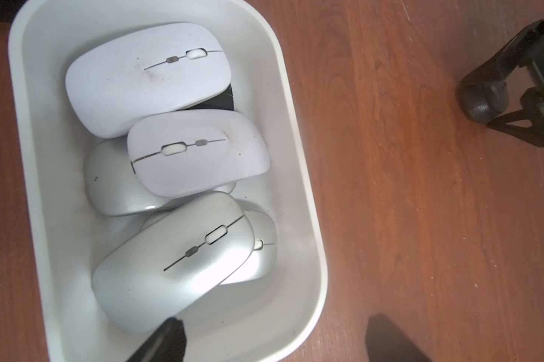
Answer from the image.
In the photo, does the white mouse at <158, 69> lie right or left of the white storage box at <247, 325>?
Left.
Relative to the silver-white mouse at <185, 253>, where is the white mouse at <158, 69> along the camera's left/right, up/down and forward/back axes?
2.0 cm to the left, 11.8 cm up, 0.3 cm forward.
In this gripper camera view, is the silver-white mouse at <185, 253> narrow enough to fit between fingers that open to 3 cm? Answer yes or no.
No.
